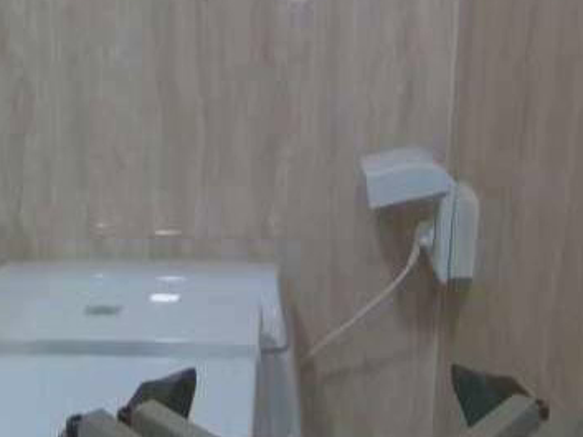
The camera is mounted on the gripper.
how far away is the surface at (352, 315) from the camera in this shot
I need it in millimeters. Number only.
915
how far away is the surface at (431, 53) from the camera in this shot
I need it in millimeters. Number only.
840
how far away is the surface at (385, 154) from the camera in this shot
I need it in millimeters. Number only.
810
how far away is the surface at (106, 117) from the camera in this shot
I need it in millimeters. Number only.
858
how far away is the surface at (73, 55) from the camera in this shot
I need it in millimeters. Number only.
841
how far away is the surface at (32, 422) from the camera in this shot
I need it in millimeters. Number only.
535
